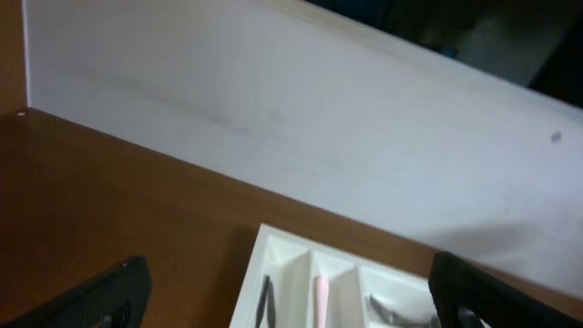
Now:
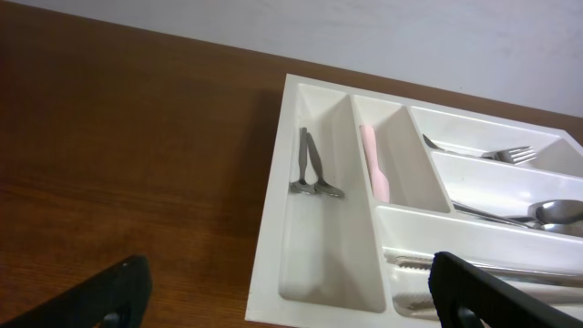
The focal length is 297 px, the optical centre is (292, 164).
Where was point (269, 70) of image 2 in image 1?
[250, 204]
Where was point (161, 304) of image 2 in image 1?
out of view
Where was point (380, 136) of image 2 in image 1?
[333, 290]
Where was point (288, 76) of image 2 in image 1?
[262, 226]
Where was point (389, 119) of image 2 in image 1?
[342, 275]
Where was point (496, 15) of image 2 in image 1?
[442, 188]
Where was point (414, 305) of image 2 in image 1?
out of view
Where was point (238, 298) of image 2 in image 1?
out of view
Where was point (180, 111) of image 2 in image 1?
[163, 246]
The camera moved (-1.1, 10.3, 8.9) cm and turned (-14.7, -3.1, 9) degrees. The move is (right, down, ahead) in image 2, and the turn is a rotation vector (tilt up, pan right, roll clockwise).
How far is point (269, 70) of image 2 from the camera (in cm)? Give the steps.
In image 1: (250, 204)
Lens distortion: small
Without the rotation = (250, 204) rotated by (14.7, 3.1, -9) degrees = (267, 132)
Parallax in y = 132 - 70 = 62 px
Pixels from centre = 132 - 164 = -32 px
Depth = (focal length * move down - pixels from centre * move ahead) / parallax = (297 * 10.3 - (-32) * 8.9) / 62 = (3059.1 - (-284.8)) / 62 = 3343.9 / 62 = 53.9 cm
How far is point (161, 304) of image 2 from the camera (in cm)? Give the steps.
In image 1: out of view, so can't triangulate
Depth by eye ~ 21.4 cm
